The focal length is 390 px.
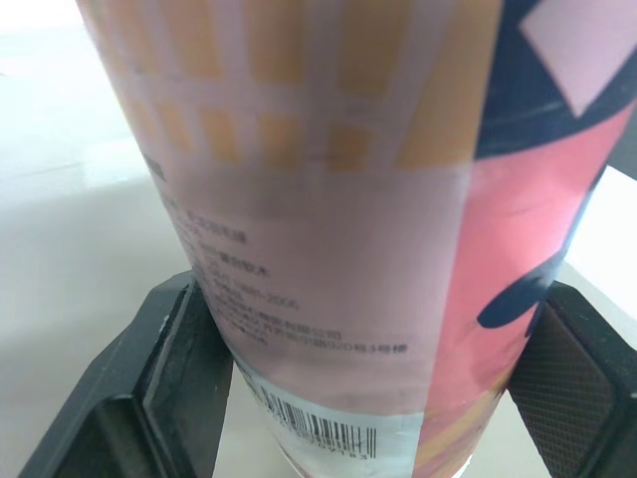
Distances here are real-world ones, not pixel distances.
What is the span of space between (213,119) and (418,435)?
0.056 m

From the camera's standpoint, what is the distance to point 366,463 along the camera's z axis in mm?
67

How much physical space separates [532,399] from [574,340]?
0.016 metres

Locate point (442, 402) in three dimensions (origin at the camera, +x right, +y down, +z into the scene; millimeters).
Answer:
(19, 25, 60)

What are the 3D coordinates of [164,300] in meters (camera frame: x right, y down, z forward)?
(-0.027, 0.010, 0.068)

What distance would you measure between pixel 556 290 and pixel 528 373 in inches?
0.65

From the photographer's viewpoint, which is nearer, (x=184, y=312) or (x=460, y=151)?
(x=460, y=151)

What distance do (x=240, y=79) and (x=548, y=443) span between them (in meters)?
0.077

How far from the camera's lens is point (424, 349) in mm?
54

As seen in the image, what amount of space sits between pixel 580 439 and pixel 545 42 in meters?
0.060

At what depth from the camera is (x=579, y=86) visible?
0.133 feet

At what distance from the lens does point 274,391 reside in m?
0.064

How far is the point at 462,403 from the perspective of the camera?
0.063 m

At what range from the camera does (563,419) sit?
65mm

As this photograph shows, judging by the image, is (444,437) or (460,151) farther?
(444,437)

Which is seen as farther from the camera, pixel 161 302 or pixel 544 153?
pixel 161 302

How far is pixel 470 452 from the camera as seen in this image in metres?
0.081

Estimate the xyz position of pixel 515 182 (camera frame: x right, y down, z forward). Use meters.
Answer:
(0.022, -0.007, 0.045)

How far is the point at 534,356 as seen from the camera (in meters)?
0.071

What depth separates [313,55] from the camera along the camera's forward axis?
0.038 metres
